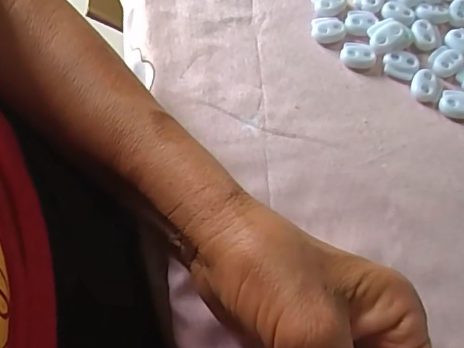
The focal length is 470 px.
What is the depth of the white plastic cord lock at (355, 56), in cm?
29.3
